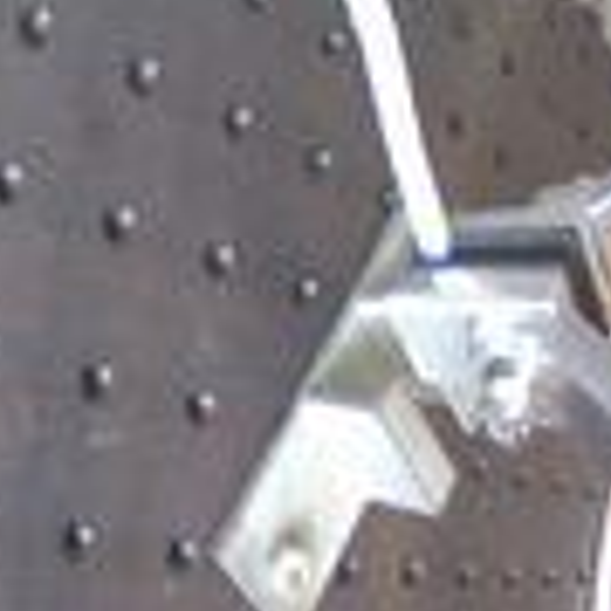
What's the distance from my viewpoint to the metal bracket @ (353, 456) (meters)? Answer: Around 0.170 m.
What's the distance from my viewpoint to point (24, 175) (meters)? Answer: Around 0.133 m.
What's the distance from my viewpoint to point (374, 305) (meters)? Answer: Around 0.179 m.
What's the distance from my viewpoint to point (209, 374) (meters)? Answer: Around 0.158 m.
